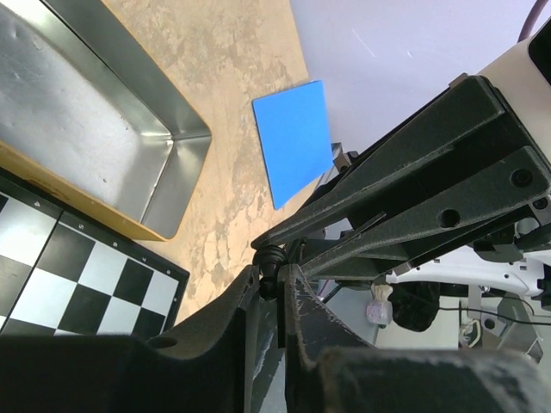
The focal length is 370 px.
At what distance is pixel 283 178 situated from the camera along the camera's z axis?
571 mm

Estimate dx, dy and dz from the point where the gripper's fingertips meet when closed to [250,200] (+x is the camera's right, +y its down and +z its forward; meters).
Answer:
(-0.031, -0.034, 0.345)

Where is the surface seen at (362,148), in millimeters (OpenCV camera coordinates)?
(185, -122, 774)

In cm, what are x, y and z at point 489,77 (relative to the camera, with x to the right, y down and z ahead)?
(10.0, -6.1, 16.7)

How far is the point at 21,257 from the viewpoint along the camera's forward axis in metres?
0.232

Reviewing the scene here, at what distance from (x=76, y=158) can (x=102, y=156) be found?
0.022 m

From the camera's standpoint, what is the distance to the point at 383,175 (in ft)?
0.532

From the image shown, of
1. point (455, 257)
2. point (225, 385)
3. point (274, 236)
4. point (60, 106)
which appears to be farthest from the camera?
point (455, 257)

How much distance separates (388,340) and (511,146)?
0.990m

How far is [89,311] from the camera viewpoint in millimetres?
271

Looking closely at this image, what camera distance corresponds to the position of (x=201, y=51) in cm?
40.9

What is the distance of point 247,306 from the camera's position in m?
0.100

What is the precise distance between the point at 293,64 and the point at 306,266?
1.734ft

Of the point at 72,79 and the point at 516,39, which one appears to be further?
the point at 516,39

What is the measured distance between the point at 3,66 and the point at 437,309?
3.228 feet

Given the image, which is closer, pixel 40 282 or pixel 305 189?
pixel 40 282

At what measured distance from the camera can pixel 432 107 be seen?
162 millimetres

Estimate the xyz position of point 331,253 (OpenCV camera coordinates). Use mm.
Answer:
(24, 20, 156)

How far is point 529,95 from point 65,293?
294 millimetres

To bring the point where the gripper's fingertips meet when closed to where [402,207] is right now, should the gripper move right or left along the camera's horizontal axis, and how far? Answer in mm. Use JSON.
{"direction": "right", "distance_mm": 60}

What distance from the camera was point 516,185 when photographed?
0.489ft

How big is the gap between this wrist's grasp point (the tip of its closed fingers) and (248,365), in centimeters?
5.7

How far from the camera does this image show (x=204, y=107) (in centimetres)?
41.2

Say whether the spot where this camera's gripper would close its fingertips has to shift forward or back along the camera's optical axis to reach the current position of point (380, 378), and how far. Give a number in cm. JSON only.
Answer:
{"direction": "back", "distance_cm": 11.8}

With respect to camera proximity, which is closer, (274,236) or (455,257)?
(274,236)

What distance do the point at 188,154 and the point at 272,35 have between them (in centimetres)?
29.8

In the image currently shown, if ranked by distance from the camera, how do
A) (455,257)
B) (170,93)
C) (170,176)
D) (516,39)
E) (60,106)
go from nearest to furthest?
(60,106), (170,93), (170,176), (455,257), (516,39)
